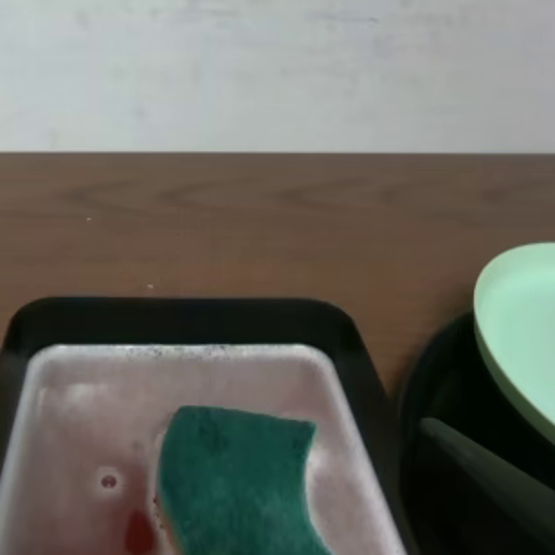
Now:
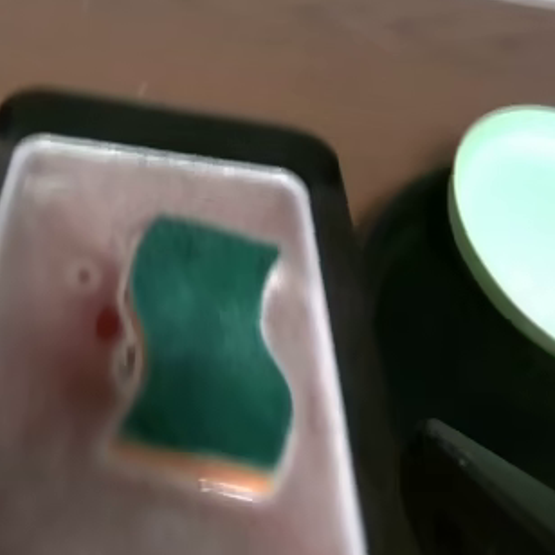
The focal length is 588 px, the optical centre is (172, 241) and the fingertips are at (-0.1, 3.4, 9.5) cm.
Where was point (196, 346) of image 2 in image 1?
[240, 547]
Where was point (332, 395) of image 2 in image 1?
out of view
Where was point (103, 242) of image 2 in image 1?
[127, 444]
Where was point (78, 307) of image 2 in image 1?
[105, 519]
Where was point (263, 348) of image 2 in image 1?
[317, 541]
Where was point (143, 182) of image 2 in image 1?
[161, 376]
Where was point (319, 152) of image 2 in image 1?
[333, 318]
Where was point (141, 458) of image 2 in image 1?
out of view
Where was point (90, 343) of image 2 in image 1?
out of view
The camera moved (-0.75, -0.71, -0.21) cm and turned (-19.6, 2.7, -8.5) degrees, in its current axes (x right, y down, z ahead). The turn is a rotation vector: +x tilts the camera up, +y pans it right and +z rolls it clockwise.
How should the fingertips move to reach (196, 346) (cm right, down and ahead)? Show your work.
In image 1: (240, 547)
Lens distortion: small, but the parallax is too slight for a reliable depth
Depth by eye ≈ 26.5 cm
Right of the camera = (x - centre x) · depth / focal length = (196 - 172) · 26.5 / 588 = 1.1 cm
Down from the camera = (y - centre y) · depth / focal length = (346 - 241) · 26.5 / 588 = 4.7 cm
Offset = (right, down, depth) - fingertips = (1.1, 4.7, 26.5) - (-0.1, 3.4, 9.5) = (1.2, 1.3, 17.0) cm
Is that point where the fingertips would close? no
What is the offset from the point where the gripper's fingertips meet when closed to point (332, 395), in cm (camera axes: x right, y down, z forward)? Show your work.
In image 1: out of view, so can't triangulate
Depth by eye ≈ 26.8 cm
Right of the camera = (x - centre x) · depth / focal length = (332 - 172) · 26.8 / 588 = 7.3 cm
Down from the camera = (y - centre y) · depth / focal length = (395 - 241) · 26.8 / 588 = 7.0 cm
Offset = (right, down, depth) - fingertips = (7.3, 7.0, 26.8) - (-0.1, 3.4, 9.5) = (7.4, 3.6, 17.3) cm
Is that point where the fingertips would close? no
